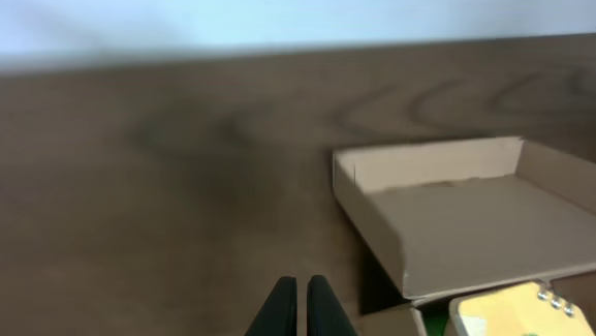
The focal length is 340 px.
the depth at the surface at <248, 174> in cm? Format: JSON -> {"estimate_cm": 31.1}
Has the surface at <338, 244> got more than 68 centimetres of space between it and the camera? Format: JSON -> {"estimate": false}
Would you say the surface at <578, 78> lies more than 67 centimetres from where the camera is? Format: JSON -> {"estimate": false}
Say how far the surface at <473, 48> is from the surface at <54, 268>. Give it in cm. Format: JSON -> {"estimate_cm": 51.2}
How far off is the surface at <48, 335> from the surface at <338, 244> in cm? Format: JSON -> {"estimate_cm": 22.6}
